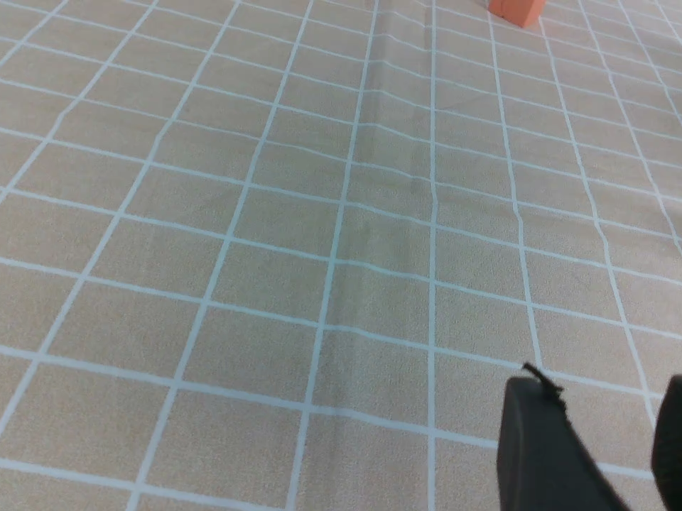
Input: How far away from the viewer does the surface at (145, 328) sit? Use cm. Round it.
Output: 25 cm
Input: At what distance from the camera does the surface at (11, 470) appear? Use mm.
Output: 200 mm
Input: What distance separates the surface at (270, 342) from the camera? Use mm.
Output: 257 mm
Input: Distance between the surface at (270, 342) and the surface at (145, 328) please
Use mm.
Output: 48 mm
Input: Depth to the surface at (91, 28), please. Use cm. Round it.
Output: 39 cm
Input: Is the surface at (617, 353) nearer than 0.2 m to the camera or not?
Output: no
